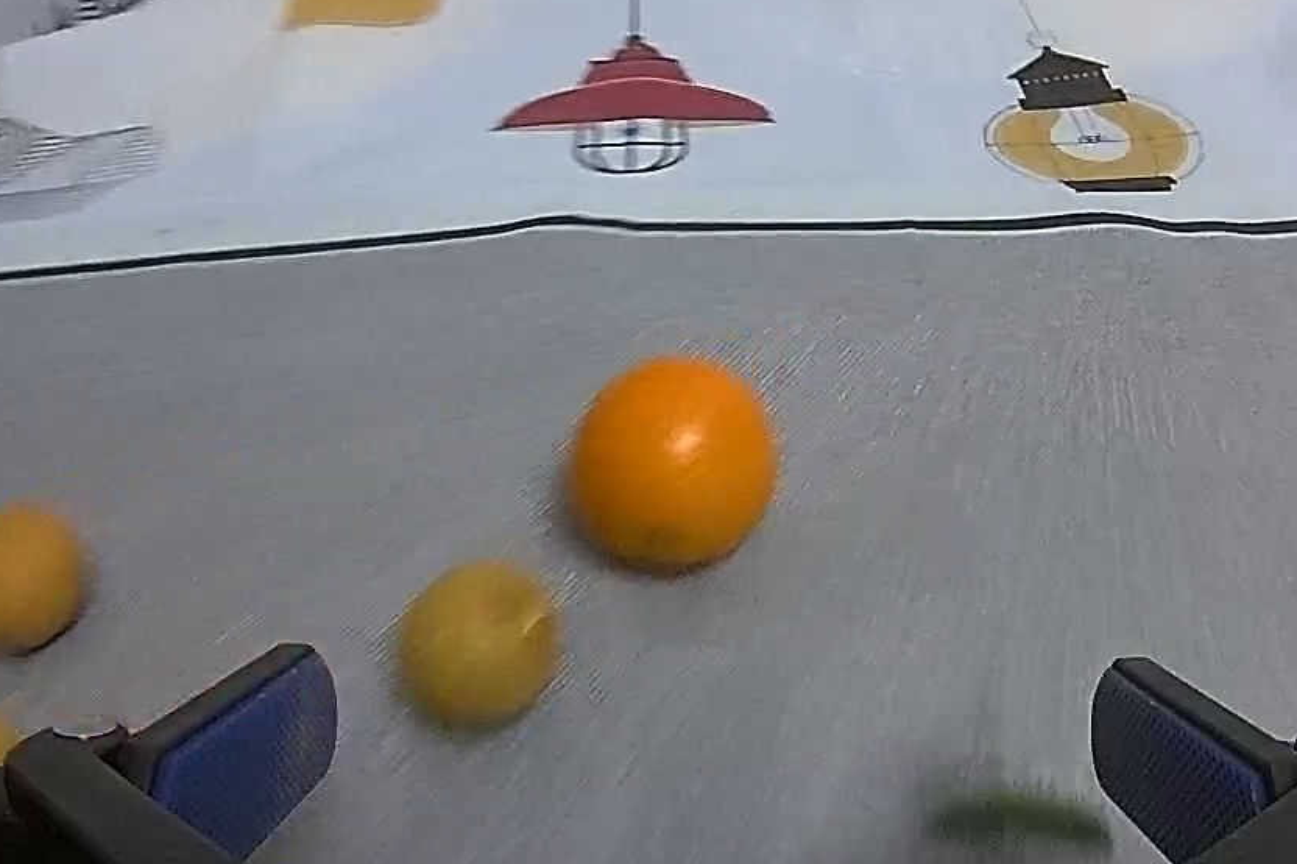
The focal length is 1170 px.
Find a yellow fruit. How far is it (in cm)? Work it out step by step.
Location: (477, 644)
Endpoints: (477, 562), (477, 732)
Size in the image = 732 − 562 = 170 px
True size ≈ 2.9 cm
Distance from the camera = focal length × true size ÷ size in the image = 1170 × 2.9 ÷ 170 = 20.0 cm
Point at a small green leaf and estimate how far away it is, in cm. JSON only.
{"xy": [1017, 822], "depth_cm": 17.4}
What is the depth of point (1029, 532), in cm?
22.1
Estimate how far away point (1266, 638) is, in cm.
19.8
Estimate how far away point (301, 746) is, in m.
0.118
